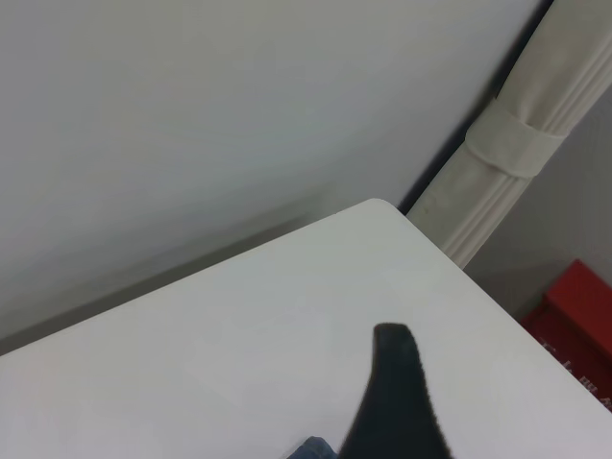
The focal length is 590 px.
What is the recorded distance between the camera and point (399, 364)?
10.5cm

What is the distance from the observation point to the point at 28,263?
554 millimetres

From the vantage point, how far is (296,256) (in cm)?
70.9

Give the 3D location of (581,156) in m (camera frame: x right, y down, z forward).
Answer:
(0.649, -0.173, 1.395)

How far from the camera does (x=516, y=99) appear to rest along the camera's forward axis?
116.7 cm

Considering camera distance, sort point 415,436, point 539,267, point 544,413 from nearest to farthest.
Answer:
point 415,436 < point 544,413 < point 539,267

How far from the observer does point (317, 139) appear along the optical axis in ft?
2.604

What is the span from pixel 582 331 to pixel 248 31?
1.188 m

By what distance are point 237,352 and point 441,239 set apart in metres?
0.907

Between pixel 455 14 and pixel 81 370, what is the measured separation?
656mm

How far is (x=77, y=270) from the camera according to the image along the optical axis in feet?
2.019

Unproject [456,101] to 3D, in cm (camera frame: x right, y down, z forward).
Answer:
(27.9, -23.8, 109.6)

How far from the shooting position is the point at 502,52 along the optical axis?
3.542ft

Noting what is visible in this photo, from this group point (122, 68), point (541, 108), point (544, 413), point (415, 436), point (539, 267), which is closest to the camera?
point (415, 436)

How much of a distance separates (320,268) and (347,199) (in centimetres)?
35.9

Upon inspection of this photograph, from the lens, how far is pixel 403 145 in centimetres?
105.8

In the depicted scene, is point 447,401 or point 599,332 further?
point 599,332

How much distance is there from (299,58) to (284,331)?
289 mm

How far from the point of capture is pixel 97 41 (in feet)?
1.407

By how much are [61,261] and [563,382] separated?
601mm

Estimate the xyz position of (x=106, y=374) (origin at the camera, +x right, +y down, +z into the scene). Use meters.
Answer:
(-0.172, 0.126, 0.511)

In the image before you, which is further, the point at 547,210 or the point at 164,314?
the point at 547,210

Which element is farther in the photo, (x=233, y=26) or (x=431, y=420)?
(x=233, y=26)
